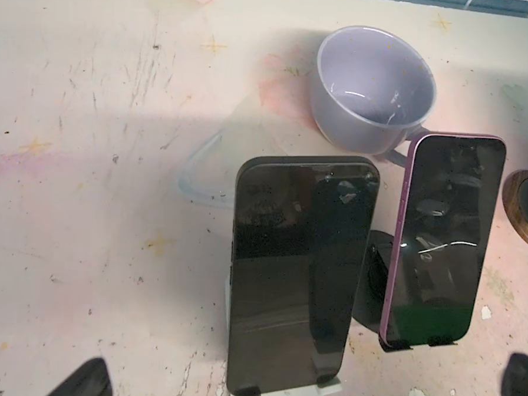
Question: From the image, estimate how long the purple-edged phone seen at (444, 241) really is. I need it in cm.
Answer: 14.5 cm.

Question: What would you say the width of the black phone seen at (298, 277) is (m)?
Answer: 0.071 m.

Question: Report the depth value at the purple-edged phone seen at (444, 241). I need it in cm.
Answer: 27.1 cm.

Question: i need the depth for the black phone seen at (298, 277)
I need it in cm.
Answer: 21.0 cm.

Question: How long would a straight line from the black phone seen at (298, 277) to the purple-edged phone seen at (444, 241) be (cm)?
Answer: 11.7 cm.

